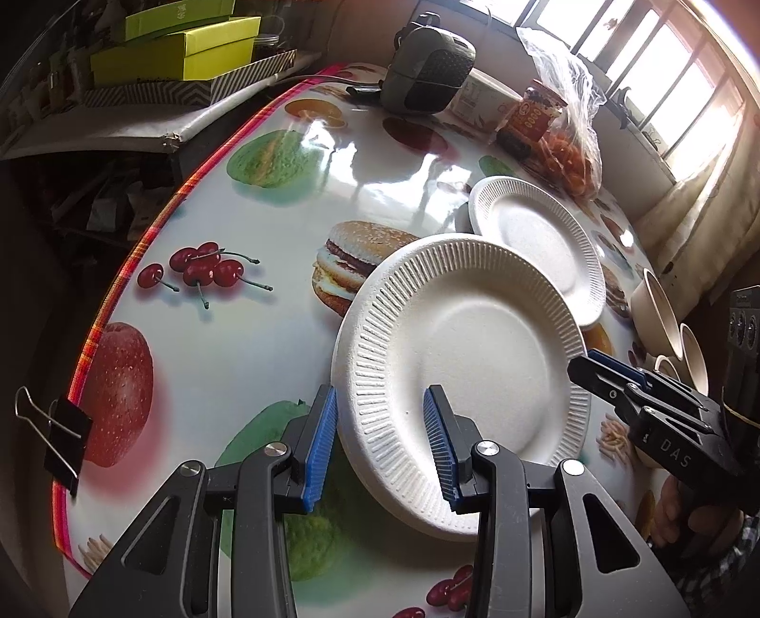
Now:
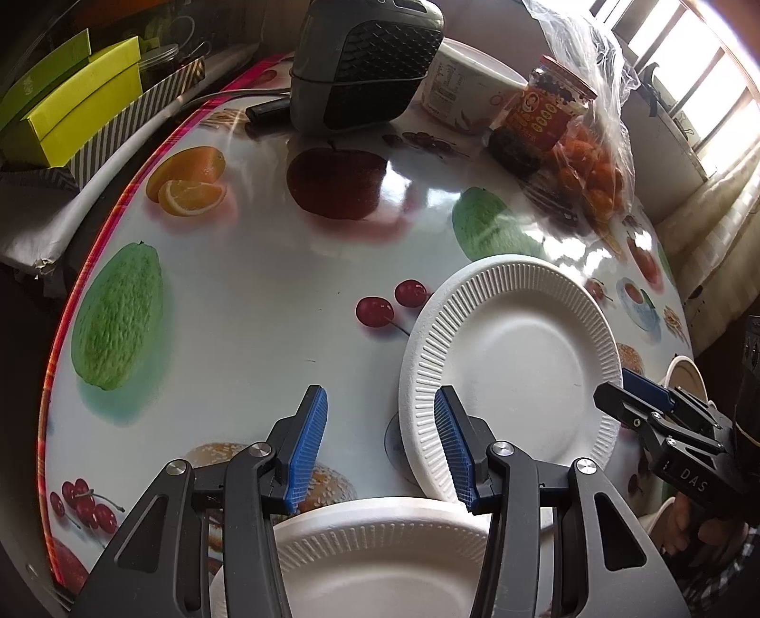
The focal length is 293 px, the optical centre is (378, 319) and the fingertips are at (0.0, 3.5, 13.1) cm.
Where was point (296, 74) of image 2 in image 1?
[393, 69]
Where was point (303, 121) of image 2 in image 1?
[388, 101]
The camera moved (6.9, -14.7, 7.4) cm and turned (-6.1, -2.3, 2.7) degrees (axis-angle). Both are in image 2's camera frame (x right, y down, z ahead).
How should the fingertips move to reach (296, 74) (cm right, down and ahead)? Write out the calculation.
In image 1: (393, 69)
Lens distortion: too large to triangulate
Depth ≈ 14.0 cm
Right of the camera ≈ -5.5 cm
Down from the camera ≈ -16.5 cm
Offset = (right, down, depth) - fingertips = (-5.5, -16.5, 14.0) - (0.0, 3.5, 13.1) = (-5.5, -20.0, 0.9) cm
Would closing now pinch that exact spot? no
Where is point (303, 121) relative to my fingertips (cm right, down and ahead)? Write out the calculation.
In image 1: (388, 101)
Lens distortion: too large to triangulate
Depth ≈ 17.8 cm
Right of the camera ≈ -5.6 cm
Down from the camera ≈ -14.8 cm
Offset = (right, down, depth) - fingertips = (-5.6, -14.8, 17.8) - (0.0, 3.5, 13.1) = (-5.6, -18.3, 4.7) cm
Would closing now pinch that exact spot? no
